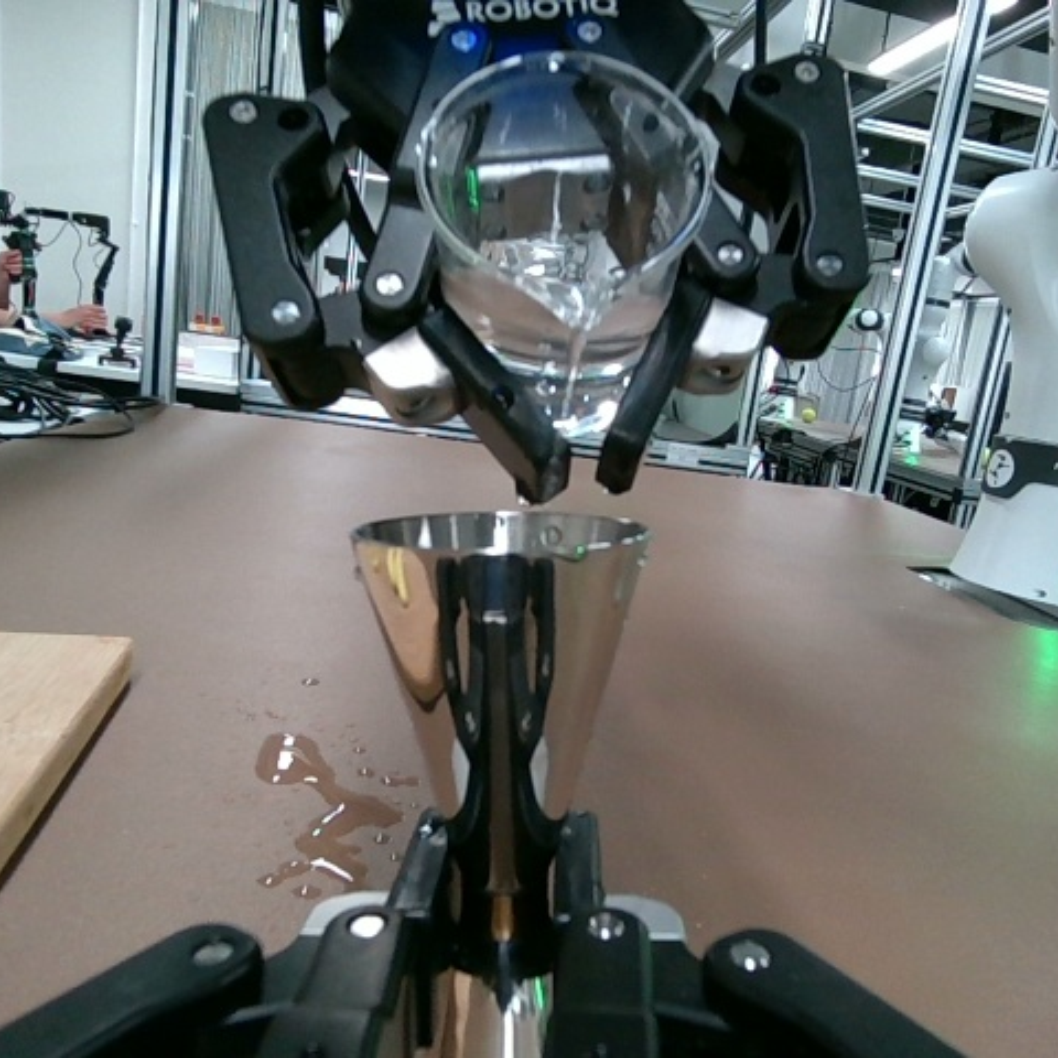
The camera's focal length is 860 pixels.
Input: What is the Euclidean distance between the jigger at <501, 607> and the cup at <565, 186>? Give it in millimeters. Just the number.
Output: 124
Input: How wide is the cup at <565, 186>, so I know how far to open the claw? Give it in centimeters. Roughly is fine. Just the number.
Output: 6
